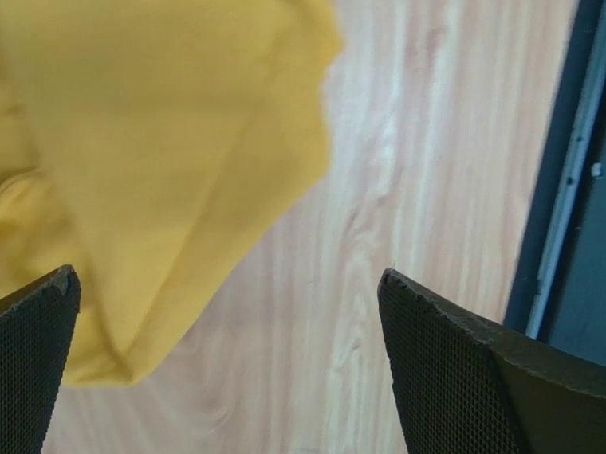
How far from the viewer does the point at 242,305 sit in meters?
0.265

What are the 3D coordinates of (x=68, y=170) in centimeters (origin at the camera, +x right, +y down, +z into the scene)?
(-10.1, -2.5, 21.1)

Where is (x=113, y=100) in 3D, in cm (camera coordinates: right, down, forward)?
(-7.9, -5.2, 20.5)

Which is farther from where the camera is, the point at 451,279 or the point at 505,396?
the point at 451,279

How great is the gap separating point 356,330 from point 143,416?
0.429ft

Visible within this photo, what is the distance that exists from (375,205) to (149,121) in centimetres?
11.2

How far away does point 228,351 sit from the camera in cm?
27.8

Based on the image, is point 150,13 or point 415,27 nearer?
point 150,13

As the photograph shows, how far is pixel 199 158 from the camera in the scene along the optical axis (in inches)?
8.83

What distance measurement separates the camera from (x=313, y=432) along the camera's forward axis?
0.318 meters

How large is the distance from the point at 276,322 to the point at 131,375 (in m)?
0.084

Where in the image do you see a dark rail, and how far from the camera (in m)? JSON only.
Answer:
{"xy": [585, 121], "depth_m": 0.252}

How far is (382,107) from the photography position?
0.230m

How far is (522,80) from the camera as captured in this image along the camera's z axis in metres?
0.237

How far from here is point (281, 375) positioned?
0.958ft

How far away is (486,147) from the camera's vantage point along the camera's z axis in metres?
0.249

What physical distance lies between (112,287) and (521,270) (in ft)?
0.690

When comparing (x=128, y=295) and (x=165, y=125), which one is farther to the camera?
(x=128, y=295)
